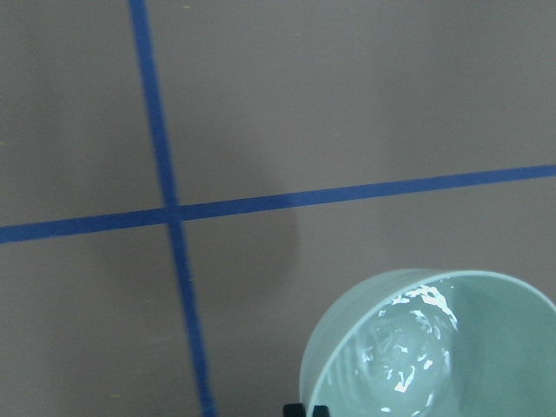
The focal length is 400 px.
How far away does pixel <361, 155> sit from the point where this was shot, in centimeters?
29 cm.
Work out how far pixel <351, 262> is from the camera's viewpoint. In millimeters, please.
296 mm.
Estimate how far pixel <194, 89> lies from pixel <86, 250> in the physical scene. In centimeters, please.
12 cm.
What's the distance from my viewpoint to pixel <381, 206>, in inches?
12 in.
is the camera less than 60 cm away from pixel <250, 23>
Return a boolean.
True
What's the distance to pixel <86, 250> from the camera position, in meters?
0.25 m.
